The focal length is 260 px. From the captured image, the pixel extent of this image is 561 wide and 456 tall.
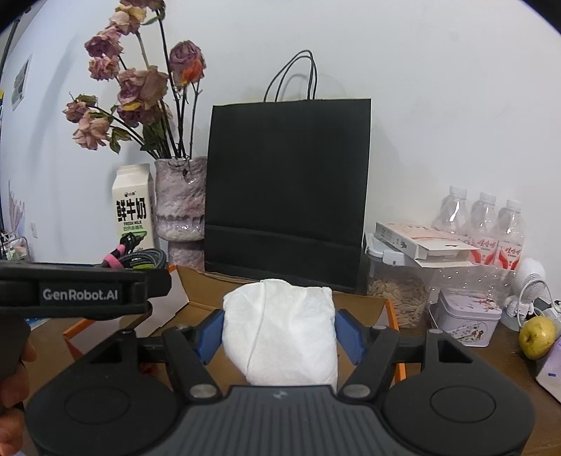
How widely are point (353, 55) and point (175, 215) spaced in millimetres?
425

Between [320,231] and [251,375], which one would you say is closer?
[251,375]

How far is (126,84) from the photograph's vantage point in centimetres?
26.6

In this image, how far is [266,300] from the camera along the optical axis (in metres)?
0.13

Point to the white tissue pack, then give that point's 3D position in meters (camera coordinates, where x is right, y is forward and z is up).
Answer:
(280, 333), at (-0.001, 0.114, -0.036)

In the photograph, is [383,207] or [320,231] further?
[383,207]

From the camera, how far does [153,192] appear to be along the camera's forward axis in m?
0.43

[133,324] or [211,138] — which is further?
[211,138]

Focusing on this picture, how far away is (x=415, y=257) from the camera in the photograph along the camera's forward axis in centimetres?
29.0

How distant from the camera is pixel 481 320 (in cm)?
29.0

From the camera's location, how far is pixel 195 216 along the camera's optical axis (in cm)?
42.6

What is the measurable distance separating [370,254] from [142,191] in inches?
15.31

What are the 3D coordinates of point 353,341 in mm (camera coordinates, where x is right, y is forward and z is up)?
(30, 101, -37)

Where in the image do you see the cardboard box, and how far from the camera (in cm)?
[364,303], 32.4 cm

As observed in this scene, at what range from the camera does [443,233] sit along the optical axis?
347 millimetres

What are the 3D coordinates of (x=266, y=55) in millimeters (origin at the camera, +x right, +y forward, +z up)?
(-29, 397, 380)

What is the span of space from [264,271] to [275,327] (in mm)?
290

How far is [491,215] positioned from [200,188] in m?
0.51

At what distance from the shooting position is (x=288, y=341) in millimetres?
111
